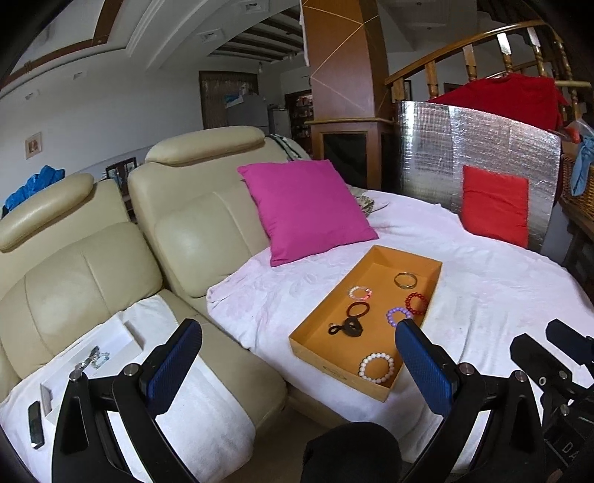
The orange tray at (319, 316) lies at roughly 445mm from the camera.
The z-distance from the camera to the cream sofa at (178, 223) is 630mm.
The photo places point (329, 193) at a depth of 753mm.
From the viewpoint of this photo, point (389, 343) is 385mm away.
